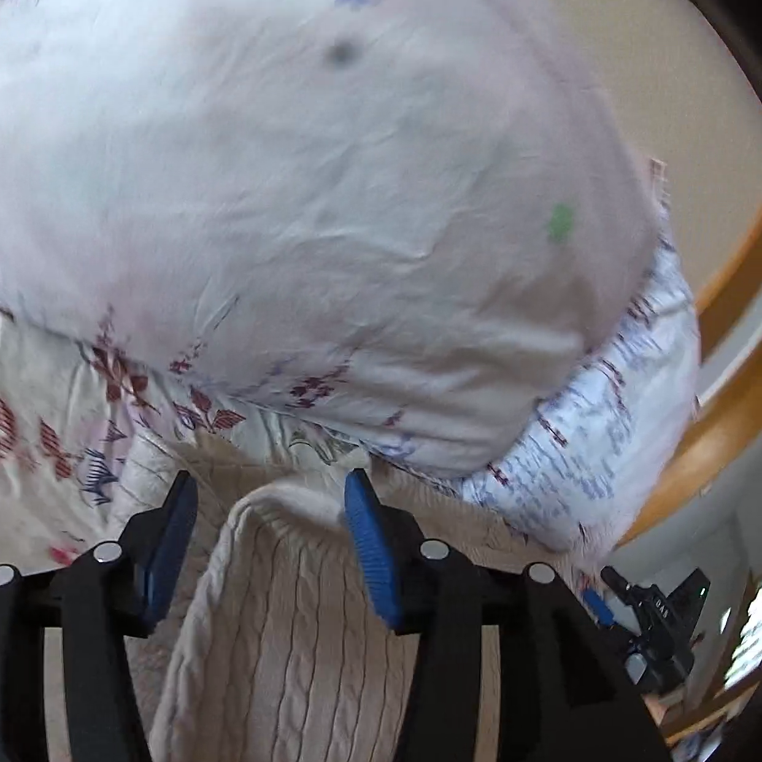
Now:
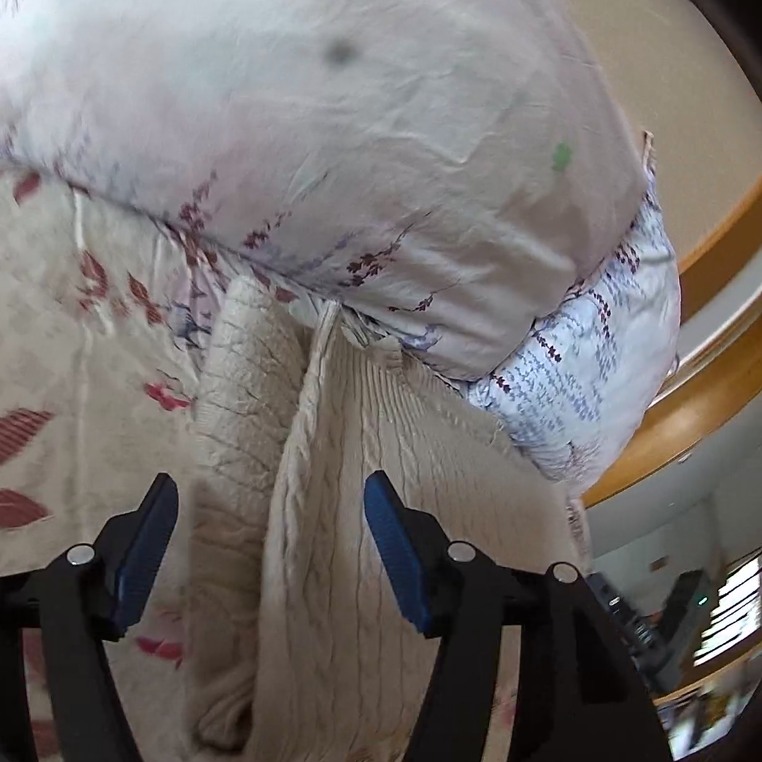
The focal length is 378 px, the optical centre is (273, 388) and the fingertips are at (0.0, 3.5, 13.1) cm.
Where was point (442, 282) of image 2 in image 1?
[411, 397]
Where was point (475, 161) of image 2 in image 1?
[441, 251]
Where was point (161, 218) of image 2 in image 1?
[84, 342]
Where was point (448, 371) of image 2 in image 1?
[434, 472]
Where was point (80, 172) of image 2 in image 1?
out of view
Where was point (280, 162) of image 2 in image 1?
[177, 290]
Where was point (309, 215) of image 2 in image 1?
[228, 345]
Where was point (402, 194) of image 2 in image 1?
[341, 309]
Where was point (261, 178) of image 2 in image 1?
[161, 309]
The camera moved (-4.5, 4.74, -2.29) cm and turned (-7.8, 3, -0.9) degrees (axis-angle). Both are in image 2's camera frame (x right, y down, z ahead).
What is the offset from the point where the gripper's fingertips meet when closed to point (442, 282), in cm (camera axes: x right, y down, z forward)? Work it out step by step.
Same point in image 1: (411, 397)
Lens distortion: too large to triangulate
Depth ≈ 22.1 cm
Right of the camera ≈ 11.0 cm
Down from the camera ≈ -6.9 cm
Offset = (right, down, depth) - fingertips = (11.0, -6.9, 22.1) - (0.0, 3.5, 13.1) = (11.0, -10.4, 9.0) cm
Between the fingers? no
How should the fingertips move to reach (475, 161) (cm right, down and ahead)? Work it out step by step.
Same point in image 1: (441, 251)
Lens distortion: too large to triangulate
Depth ≈ 14.9 cm
Right of the camera ≈ 10.5 cm
Down from the camera ≈ -11.7 cm
Offset = (right, down, depth) - fingertips = (10.5, -11.7, 14.9) - (0.0, 3.5, 13.1) = (10.5, -15.2, 1.8) cm
Between the fingers? no
